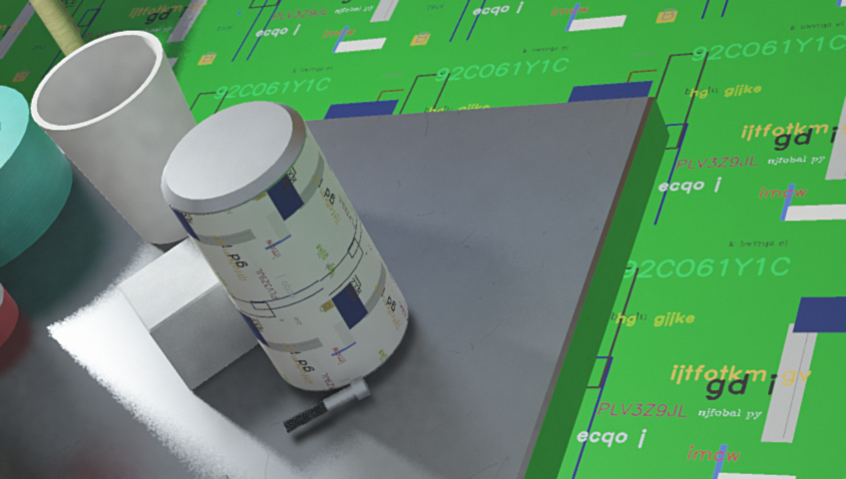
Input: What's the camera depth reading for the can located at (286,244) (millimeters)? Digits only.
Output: 717
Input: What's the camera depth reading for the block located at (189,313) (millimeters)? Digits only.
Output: 792
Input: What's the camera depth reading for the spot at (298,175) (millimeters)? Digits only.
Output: 709
